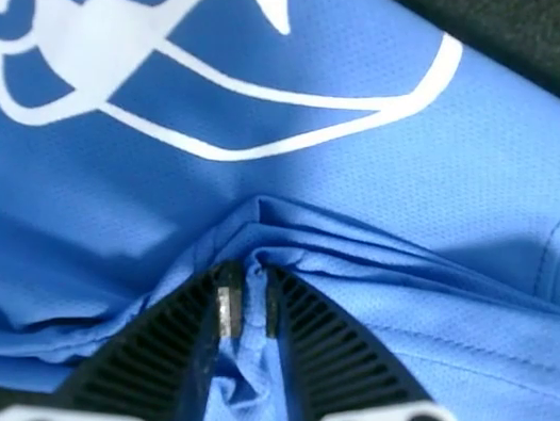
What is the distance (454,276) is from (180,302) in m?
0.077

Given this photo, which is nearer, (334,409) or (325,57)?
(334,409)

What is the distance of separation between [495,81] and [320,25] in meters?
0.047

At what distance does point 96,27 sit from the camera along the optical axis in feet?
0.410

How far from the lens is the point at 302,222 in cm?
13.4

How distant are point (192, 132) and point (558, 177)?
99mm

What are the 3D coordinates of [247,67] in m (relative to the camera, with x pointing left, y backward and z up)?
(0.008, -0.124, 0.037)

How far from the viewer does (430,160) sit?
0.131 m

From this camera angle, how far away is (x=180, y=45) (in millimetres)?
124

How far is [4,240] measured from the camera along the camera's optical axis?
0.138m

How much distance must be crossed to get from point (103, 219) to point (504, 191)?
0.111m

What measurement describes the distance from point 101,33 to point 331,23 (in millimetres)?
60

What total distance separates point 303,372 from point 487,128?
0.080 metres

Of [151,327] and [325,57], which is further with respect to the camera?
[325,57]

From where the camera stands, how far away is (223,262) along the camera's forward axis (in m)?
0.127

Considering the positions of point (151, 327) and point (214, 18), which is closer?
point (151, 327)

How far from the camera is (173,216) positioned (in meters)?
0.137

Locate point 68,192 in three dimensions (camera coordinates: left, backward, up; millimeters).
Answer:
(60, -135, 5)

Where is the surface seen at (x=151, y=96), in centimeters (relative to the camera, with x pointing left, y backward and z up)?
(3.4, -12.7, 3.0)

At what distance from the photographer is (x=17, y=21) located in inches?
4.91

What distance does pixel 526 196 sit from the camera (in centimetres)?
13.4
